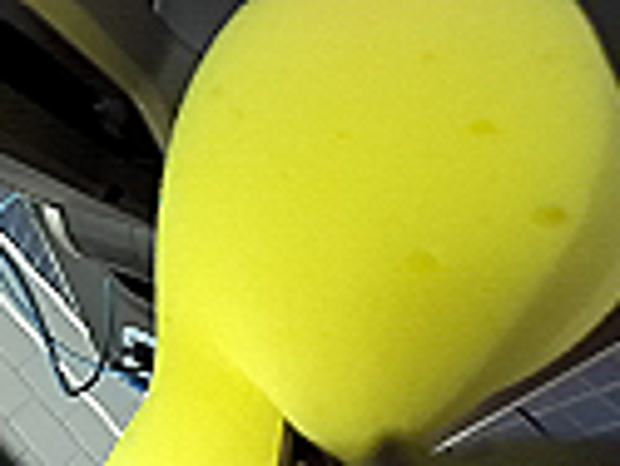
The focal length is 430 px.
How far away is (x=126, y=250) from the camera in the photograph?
27.6 cm

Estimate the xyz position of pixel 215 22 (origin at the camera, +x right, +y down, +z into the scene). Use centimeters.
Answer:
(-7.2, -16.1, 32.5)

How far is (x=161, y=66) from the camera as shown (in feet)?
0.553

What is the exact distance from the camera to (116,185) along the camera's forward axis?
6.73 inches

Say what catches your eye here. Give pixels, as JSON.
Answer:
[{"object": "bright yellow sponge block", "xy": [399, 225]}]

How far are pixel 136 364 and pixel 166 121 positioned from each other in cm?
32.9

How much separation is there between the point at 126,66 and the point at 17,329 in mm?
1126

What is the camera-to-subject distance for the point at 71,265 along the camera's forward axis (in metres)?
0.429

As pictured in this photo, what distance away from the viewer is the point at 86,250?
11.30 inches

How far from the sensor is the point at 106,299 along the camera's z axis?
0.420 meters

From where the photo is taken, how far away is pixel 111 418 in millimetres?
1021

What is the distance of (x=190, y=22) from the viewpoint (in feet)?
1.096

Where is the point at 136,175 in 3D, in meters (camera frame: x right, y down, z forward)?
(-0.074, -0.025, 0.178)
